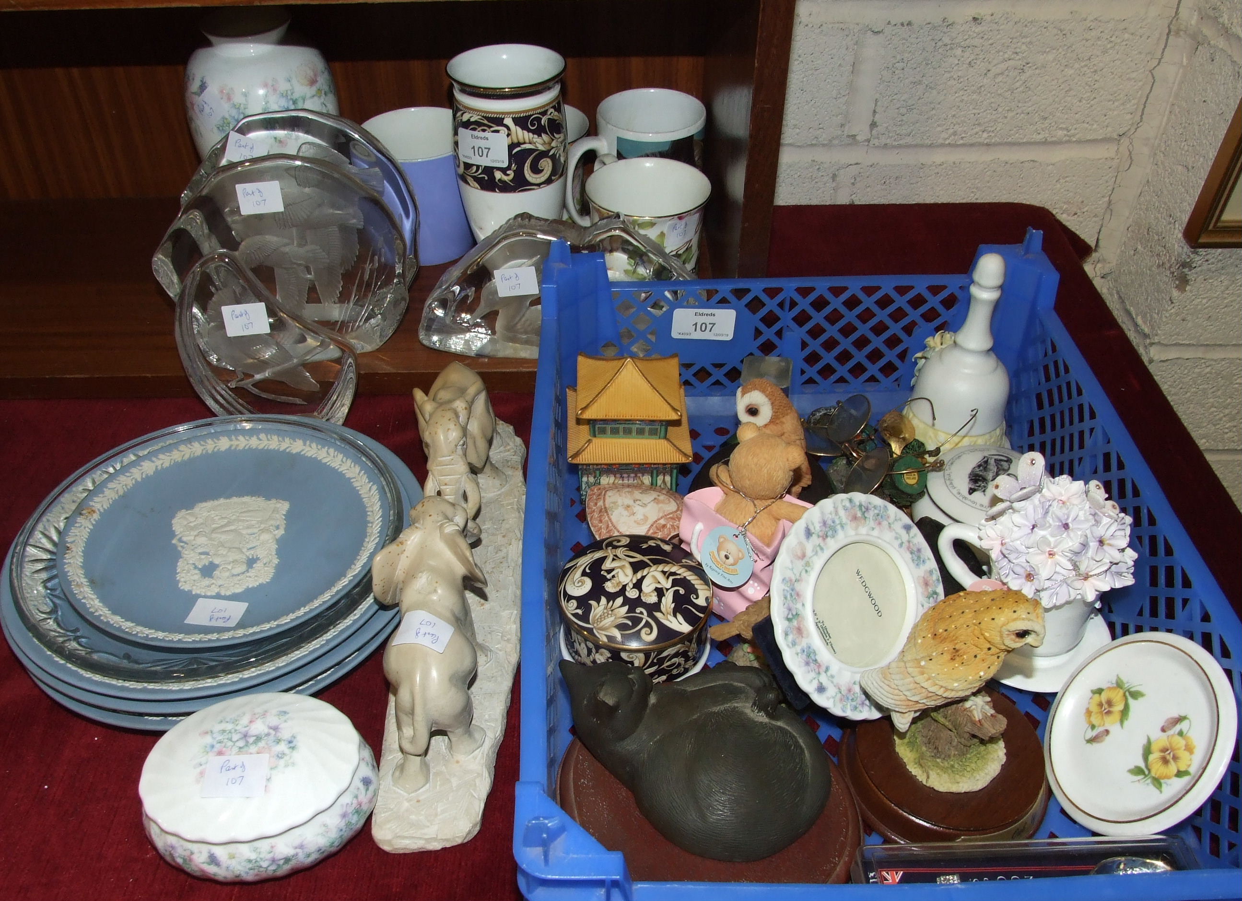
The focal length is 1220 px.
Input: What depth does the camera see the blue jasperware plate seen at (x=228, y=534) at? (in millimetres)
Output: 750 mm
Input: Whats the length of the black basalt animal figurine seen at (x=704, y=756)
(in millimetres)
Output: 143 mm
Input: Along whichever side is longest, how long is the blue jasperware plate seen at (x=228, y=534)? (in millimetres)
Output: 210 mm
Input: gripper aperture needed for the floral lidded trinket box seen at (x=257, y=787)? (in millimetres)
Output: 117 mm
